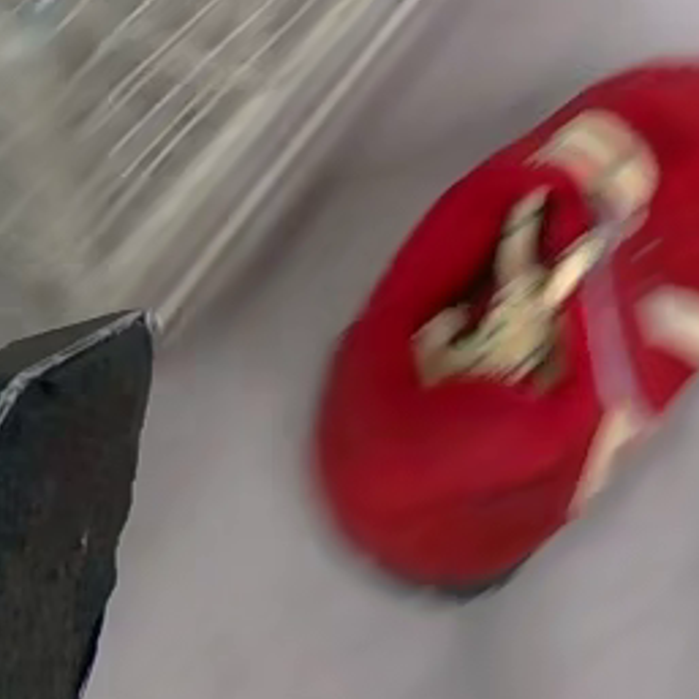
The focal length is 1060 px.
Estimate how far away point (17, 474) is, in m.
0.073
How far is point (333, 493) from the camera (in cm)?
19.3
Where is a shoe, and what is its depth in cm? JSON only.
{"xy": [624, 240], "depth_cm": 21.7}
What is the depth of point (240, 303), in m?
0.247
